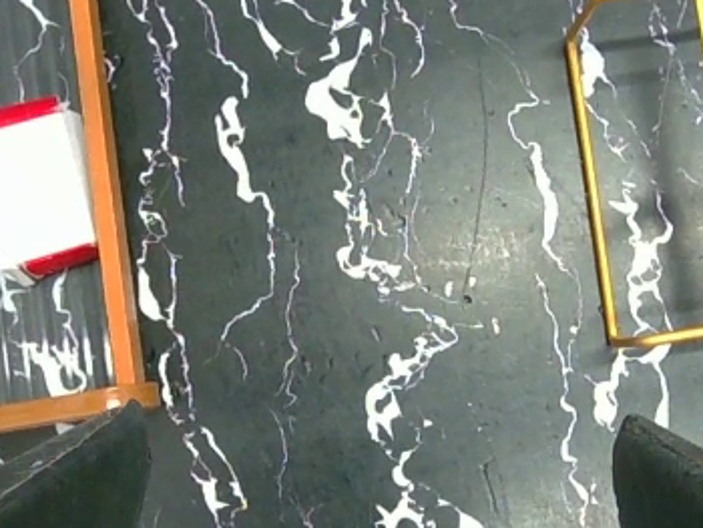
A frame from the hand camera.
What's the depth to the point at (x=207, y=456)? A rough figure will do.

375 millimeters

Which is farther away in this picture, the point at (x=205, y=368) or the point at (x=129, y=524)?

the point at (x=205, y=368)

Camera-to-point at (x=384, y=203) range? A rough figure will do.

384 millimeters

What is the distance between the camera and the point at (x=466, y=43)? A rough figure will do.

391 millimeters

Is the point at (x=519, y=430) less than 870 millimeters out from the lens?

yes

The point at (x=107, y=199) — depth? A rough figure will do.

363 millimeters

